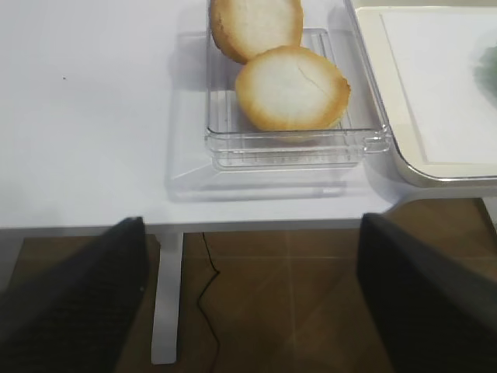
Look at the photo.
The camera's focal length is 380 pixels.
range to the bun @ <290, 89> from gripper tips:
8.6 inches
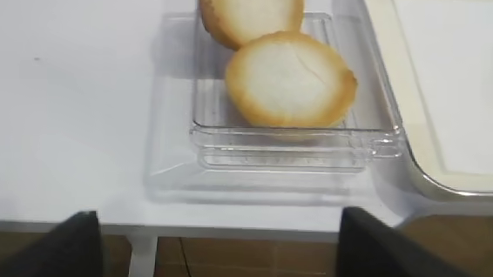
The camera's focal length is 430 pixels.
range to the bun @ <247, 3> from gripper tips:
10.4 inches
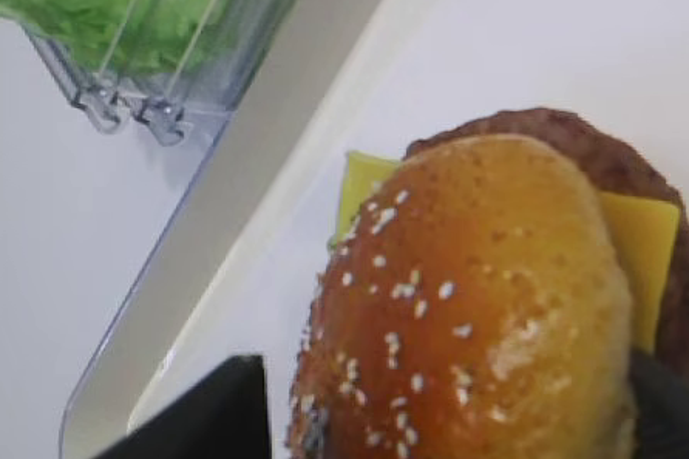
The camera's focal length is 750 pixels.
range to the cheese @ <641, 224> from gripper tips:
2.3 inches
